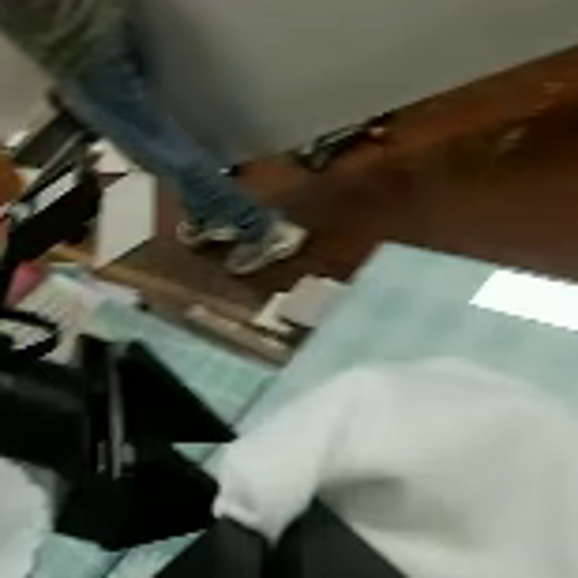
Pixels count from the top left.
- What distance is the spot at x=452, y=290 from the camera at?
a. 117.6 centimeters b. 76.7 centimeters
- b.
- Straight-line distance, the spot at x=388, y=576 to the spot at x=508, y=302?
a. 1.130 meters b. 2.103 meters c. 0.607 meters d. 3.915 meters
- c.
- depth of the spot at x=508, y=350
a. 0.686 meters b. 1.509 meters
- a.
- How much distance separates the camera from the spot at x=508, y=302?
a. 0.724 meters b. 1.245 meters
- a.
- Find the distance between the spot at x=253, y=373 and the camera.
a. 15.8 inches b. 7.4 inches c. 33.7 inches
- c.
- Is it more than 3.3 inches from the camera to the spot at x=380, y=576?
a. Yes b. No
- a.
